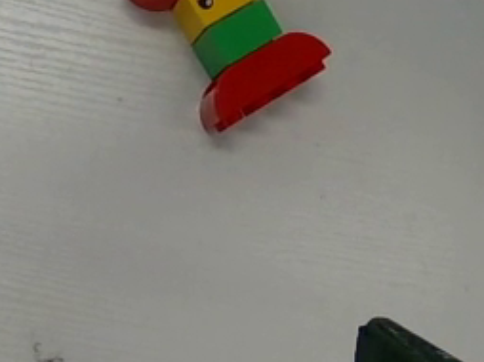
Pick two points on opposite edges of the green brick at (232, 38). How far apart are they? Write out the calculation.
Real size ≈ 3.8 cm
Opposite edges: (201, 60), (270, 13)
Size in the image = √((270 - 201)² + (60 - 13)²) = 83 px
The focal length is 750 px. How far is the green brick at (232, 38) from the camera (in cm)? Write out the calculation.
Distance = focal length × real size / size in the image = 750 × 3.8 / 83 = 34.3 cm
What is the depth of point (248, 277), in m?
0.37
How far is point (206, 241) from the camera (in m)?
0.37
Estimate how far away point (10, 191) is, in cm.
35.2
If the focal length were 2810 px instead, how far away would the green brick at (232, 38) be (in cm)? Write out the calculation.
Distance = focal length × real size / size in the image = 2810 × 3.8 / 83 = 128.7 cm
